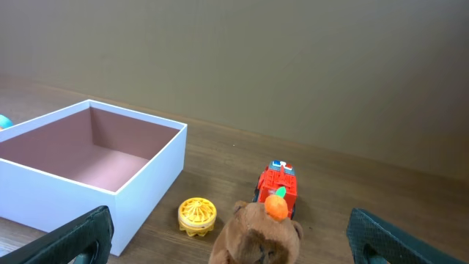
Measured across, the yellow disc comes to 0.048 m.
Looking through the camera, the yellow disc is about 0.312 m away.
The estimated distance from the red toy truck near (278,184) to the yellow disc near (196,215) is 0.119 m.
